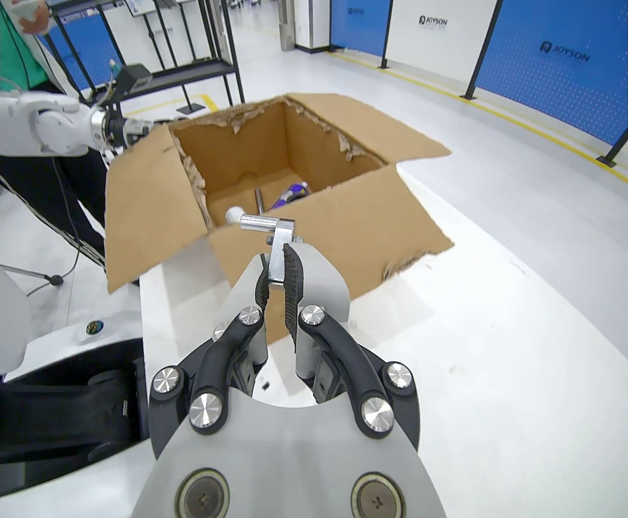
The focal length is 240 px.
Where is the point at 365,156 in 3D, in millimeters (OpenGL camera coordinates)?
(88, 129, -316)

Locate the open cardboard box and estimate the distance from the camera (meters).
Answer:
[343,216], 0.255 meters

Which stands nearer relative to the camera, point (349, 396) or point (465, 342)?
point (349, 396)

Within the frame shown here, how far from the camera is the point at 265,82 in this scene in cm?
299.5

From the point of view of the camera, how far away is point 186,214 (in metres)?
0.258

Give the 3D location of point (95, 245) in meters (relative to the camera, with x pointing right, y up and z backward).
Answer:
(-0.887, 0.024, -1.000)

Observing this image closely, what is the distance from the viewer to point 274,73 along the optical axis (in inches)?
126.67

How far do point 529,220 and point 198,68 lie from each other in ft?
7.121

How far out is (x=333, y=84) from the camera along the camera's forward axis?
2840 millimetres

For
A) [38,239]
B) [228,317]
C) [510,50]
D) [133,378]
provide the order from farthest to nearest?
[510,50] > [38,239] > [133,378] > [228,317]

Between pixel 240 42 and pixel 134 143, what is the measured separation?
16.239ft

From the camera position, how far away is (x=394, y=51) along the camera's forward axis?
291.3 centimetres

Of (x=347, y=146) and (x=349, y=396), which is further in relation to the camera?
(x=347, y=146)

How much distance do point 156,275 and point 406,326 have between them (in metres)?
0.404

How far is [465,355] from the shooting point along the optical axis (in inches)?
11.50

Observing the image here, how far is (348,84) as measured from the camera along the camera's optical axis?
281.0cm

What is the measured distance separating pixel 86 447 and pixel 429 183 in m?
1.962

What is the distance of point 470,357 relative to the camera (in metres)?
0.290
